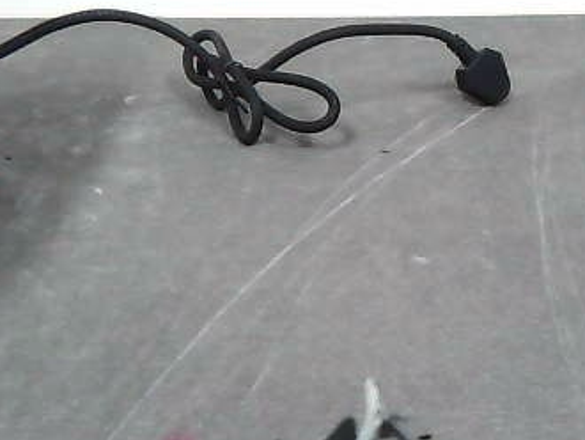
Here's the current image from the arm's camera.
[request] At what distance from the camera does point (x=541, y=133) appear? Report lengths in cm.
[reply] Looks like 50.3 cm.
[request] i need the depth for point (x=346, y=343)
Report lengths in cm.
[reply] Roughly 32.8 cm.
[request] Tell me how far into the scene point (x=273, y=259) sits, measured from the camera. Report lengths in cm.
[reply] About 38.7 cm from the camera.
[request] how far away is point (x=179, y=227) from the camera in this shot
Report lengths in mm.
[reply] Somewhere near 416 mm.
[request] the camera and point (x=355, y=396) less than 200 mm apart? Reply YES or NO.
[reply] NO
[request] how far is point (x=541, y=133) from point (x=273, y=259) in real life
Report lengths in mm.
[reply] They're about 217 mm apart.
